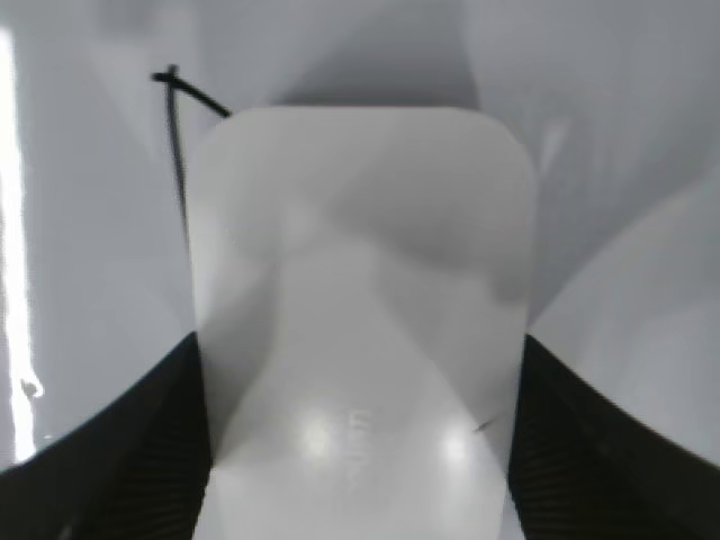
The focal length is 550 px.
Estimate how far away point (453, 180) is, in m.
0.088
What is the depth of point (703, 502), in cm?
6.2
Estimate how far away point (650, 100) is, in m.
0.103
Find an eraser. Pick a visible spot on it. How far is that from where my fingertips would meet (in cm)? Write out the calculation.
Where the fingertips would meet: pixel (357, 365), depth ≈ 12.1 cm
Eraser: pixel (361, 281), depth ≈ 9.4 cm
Forward = object depth - fingertip depth = 9.4 - 12.1 = -2.7 cm
Right of the fingertips ≈ 0.1 cm
Down from the fingertips ≈ -2.0 cm
Total distance = √(forward² + right² + down²) = √((-2.7)² + 0.1² + (-2.0)²) = 3.4 cm
